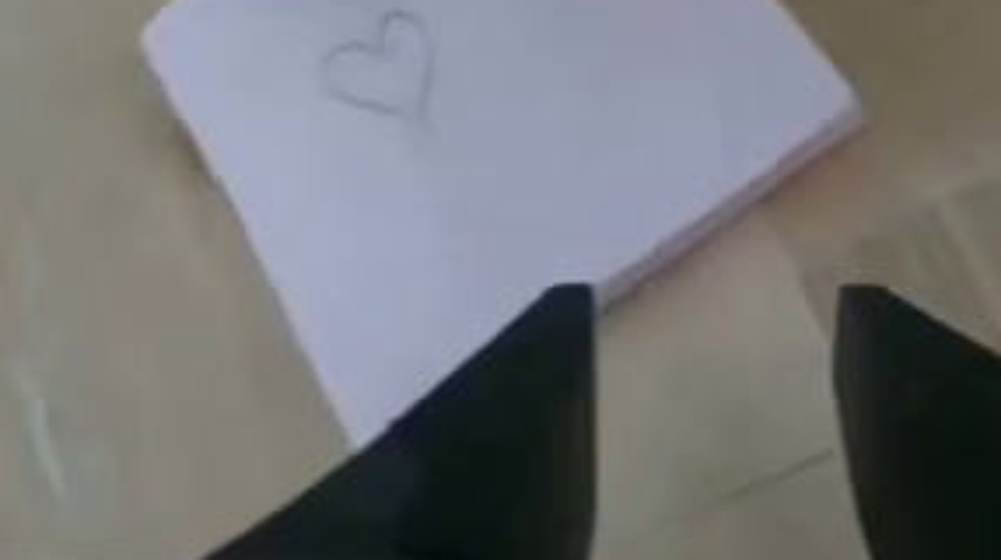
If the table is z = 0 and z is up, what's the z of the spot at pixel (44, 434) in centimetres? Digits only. 0.0
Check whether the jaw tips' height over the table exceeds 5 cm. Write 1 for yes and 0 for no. 0
